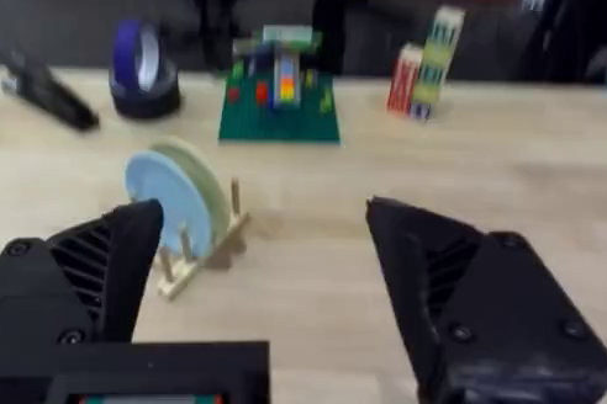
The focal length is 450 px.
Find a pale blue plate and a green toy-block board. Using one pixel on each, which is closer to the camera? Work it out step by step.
Pale blue plate: pixel (156, 180), depth: about 41.5 cm
Green toy-block board: pixel (252, 122), depth: about 61.8 cm
Comparison: 41.5 < 61.8
Closer: pale blue plate
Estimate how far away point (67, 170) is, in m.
0.553
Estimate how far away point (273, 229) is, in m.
0.491
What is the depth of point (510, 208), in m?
0.514
